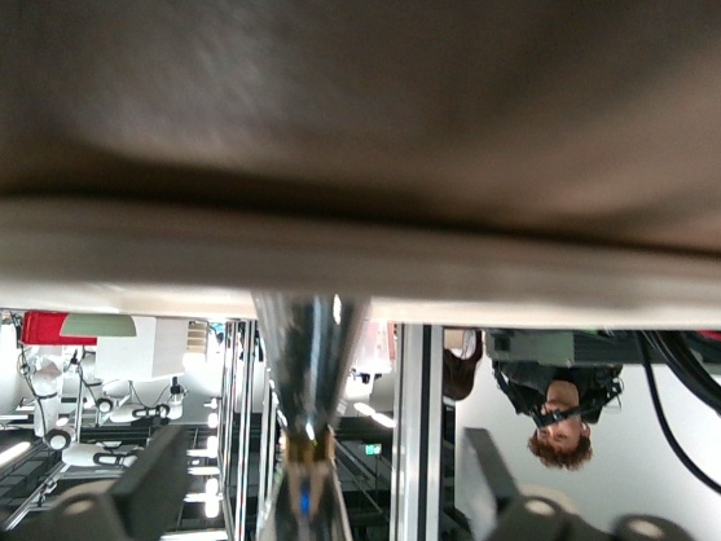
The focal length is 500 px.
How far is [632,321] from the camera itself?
4.56 inches

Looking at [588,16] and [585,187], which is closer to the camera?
[588,16]

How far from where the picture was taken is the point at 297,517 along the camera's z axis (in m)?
0.107

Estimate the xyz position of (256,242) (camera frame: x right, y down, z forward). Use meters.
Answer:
(-0.016, -0.004, 0.077)

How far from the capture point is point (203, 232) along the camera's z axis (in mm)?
75

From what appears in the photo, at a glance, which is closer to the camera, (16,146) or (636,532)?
(16,146)

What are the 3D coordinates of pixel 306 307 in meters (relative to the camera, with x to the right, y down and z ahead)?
(-0.011, 0.007, 0.099)

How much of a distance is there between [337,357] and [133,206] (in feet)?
0.166

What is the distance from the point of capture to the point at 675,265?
0.110m

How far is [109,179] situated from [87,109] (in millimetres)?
23

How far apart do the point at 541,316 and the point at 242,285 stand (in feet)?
0.206

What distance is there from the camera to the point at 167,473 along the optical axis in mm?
130

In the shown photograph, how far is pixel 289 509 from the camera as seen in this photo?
0.108 m

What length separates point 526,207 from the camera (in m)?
0.083

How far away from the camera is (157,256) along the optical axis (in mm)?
73

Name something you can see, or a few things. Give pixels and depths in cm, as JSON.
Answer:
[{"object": "narrow shiny vessel", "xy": [307, 356], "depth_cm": 10.4}]

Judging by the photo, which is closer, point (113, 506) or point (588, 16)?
point (588, 16)

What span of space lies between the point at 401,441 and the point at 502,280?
0.473 meters
